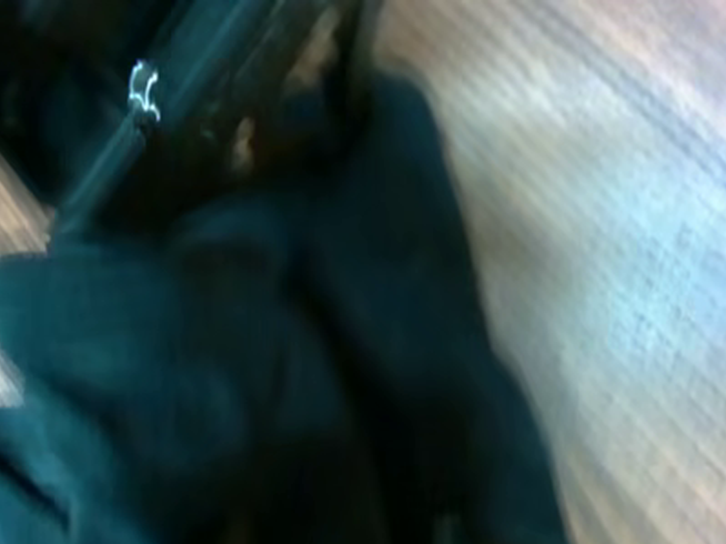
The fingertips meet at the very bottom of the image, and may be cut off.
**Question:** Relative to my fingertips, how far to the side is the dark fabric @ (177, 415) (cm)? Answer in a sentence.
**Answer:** Taken left-right from the claw, the dark fabric @ (177, 415) is located 2.7 centimeters to the left.

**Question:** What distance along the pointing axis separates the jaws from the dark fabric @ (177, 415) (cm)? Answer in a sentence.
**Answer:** The dark fabric @ (177, 415) lies ahead of the gripper tips, along the gripper axis, by 1.0 centimeters.

